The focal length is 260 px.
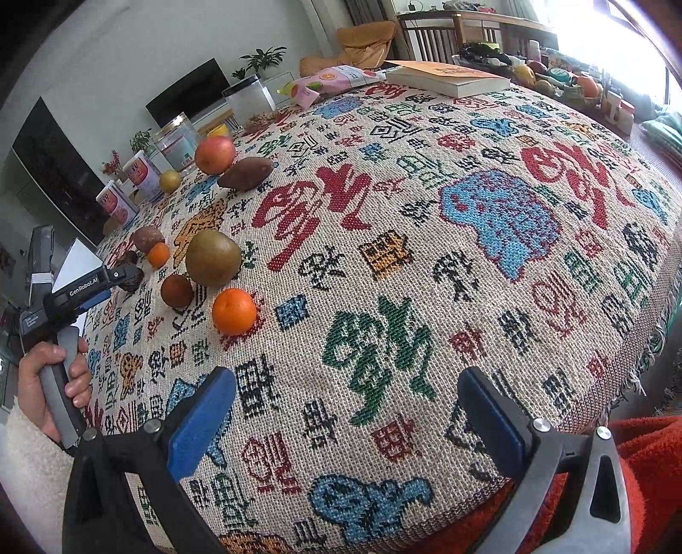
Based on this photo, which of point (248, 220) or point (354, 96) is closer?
point (248, 220)

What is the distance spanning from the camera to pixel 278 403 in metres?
0.145

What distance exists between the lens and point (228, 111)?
6.499 ft

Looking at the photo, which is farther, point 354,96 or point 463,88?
point 354,96

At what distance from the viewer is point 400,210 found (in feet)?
0.646

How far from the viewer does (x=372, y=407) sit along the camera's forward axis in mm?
129

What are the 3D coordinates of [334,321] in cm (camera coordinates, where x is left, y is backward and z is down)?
(0.6, -16.3, 1.8)

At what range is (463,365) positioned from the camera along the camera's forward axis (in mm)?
125

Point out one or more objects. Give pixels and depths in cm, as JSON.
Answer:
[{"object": "book", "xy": [448, 78], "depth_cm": 28.7}, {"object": "mandarin", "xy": [235, 311], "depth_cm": 16.6}, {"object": "green-brown fruit", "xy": [213, 257], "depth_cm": 18.8}, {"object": "small brown fruit", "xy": [177, 289], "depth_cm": 20.4}]

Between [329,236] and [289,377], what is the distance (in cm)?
11.1

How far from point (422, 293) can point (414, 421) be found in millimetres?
74

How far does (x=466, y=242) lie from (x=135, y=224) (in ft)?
2.059

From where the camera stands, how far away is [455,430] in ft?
0.358

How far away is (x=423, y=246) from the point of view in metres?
0.170

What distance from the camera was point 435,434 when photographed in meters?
0.111

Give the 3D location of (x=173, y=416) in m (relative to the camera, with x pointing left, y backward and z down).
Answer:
(0.058, -0.067, 0.042)

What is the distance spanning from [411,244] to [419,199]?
4.9cm

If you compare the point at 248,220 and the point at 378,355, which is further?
the point at 248,220
